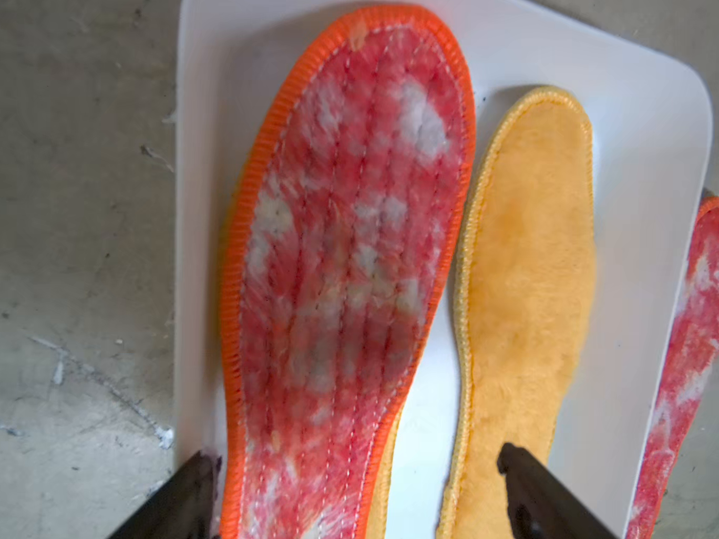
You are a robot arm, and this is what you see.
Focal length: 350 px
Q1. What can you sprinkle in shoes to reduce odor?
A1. Baking soda

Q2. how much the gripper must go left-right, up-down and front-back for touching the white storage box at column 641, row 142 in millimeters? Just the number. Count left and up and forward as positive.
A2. (-120, 65, 99)

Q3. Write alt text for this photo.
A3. Red-and-white and yellow shoe insoles in a white tray on a scuffed grey surface.

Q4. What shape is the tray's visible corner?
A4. Rounded

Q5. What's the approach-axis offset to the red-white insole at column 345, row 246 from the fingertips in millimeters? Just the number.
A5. 41

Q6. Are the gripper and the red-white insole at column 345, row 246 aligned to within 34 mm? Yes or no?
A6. no

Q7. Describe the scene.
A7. A white tray sits on a worn grey surface, holding shoe insoles. A red and white insole with an orange stitched edge lies over a yellow one, with another fuzzy yellow insole beside it. Another red and white insole lies outside the tray on the right, and dark gripper tips show at the bottom.

